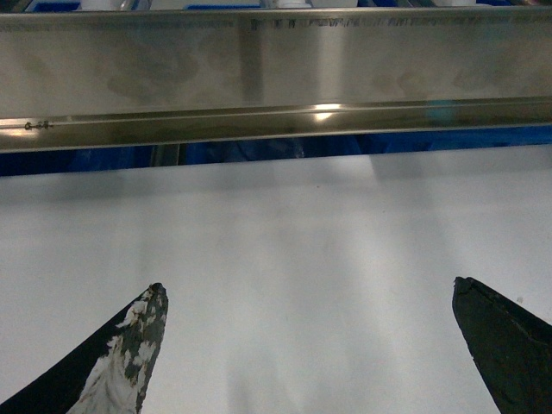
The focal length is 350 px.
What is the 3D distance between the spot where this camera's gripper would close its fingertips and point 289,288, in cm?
20.5

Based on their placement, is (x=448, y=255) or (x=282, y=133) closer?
(x=282, y=133)

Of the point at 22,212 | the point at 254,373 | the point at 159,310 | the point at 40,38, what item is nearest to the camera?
the point at 159,310

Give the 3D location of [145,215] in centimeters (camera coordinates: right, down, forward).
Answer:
(-12.9, 0.2, 32.5)

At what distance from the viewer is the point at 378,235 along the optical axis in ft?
1.091

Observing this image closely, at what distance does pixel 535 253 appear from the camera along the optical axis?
0.335 meters

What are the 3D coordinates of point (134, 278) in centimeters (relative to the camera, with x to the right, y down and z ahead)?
(-12.6, 5.5, 29.5)

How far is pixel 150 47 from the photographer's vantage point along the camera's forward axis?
0.207m

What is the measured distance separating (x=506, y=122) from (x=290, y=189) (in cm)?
19.9

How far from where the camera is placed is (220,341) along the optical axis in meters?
0.275

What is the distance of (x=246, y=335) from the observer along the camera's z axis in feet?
0.913

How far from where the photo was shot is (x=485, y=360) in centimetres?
8.9

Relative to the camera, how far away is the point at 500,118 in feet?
0.966

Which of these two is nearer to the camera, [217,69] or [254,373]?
[217,69]

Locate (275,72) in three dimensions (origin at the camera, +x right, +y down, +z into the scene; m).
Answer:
(-0.005, -0.094, 0.232)

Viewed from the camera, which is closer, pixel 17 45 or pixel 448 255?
pixel 17 45

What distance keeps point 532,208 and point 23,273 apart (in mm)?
484

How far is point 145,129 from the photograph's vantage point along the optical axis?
10.24 inches

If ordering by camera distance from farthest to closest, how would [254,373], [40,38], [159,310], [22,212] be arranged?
[22,212] → [254,373] → [40,38] → [159,310]

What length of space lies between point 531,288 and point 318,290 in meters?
0.197

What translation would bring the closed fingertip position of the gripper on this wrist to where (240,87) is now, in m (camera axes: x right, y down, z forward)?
(-0.038, -0.108, 0.138)

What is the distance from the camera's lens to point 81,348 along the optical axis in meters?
0.071

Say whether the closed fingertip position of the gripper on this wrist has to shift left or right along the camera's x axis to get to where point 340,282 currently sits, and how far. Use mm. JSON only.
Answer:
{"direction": "right", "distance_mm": 41}

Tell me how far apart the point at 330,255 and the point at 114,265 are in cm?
18.9

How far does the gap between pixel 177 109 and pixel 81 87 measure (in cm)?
6.0

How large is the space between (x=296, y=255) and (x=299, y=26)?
0.606ft

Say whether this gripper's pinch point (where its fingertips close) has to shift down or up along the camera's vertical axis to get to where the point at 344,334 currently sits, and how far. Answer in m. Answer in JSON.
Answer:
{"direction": "down", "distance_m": 0.076}
